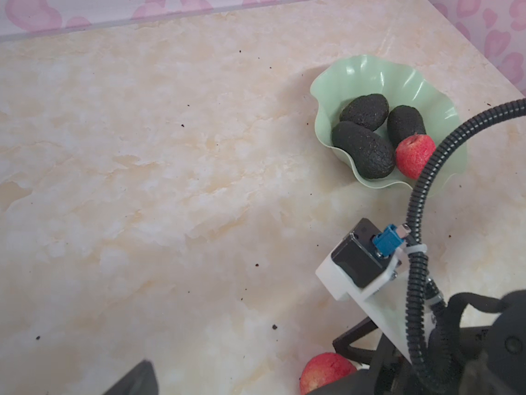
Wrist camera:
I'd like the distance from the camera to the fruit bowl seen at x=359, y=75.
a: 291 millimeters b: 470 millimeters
b: 470 millimeters
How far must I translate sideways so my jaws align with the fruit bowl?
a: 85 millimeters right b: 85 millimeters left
a: 85 millimeters right
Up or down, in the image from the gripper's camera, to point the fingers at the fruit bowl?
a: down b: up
b: up
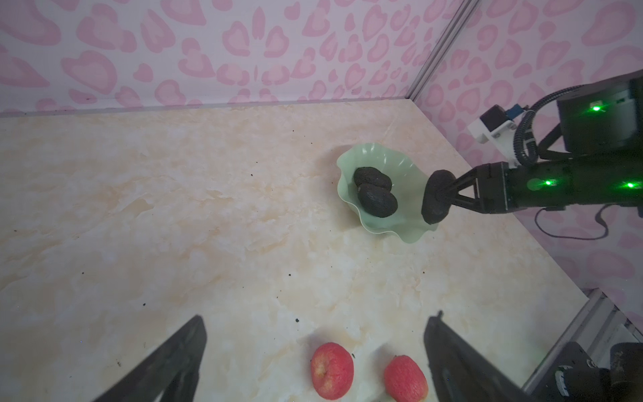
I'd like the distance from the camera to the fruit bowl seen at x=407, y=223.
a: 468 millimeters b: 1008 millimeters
a: 468 millimeters
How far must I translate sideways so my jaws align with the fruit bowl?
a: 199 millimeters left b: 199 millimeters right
b: 199 millimeters right
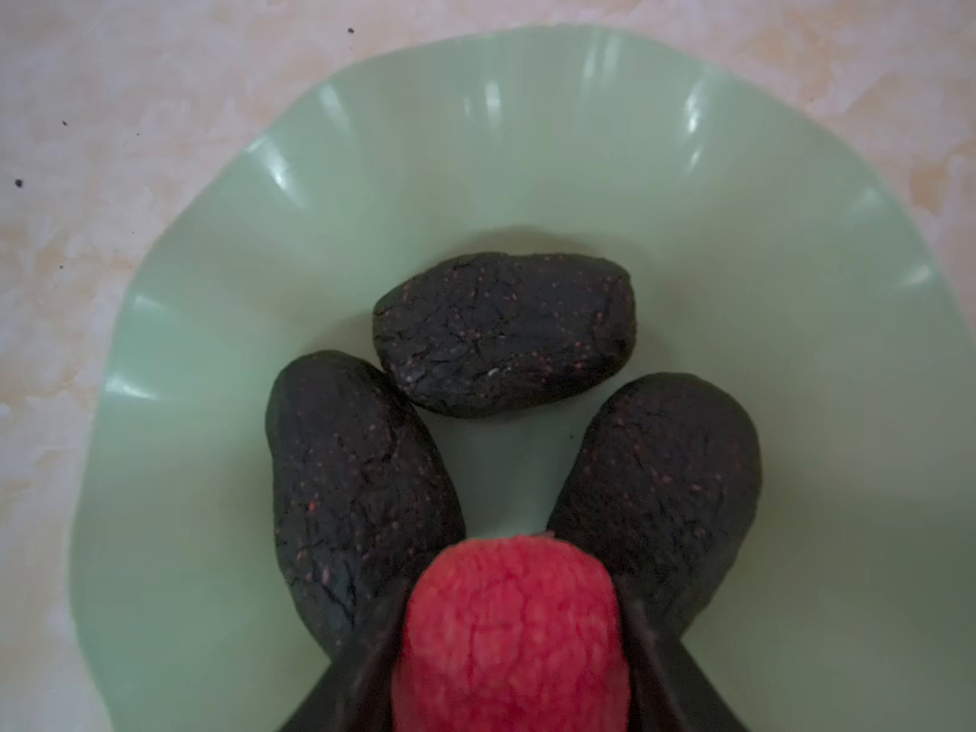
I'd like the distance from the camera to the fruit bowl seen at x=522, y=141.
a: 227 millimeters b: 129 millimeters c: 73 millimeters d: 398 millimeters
b: 129 millimeters
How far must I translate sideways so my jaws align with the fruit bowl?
6 millimeters right
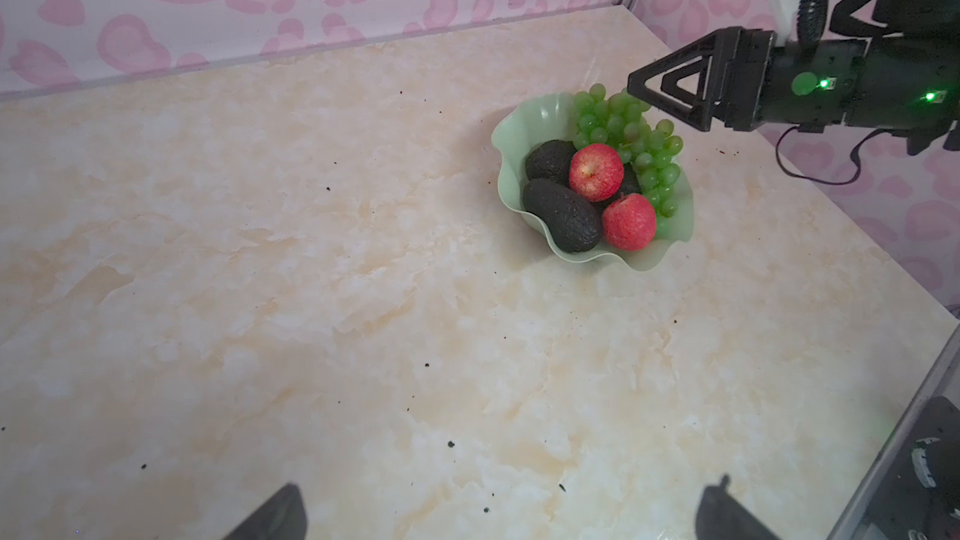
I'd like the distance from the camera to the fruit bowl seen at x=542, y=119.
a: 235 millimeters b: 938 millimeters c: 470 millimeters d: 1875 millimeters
c: 470 millimeters
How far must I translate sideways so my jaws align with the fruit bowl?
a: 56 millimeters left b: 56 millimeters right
b: 56 millimeters right
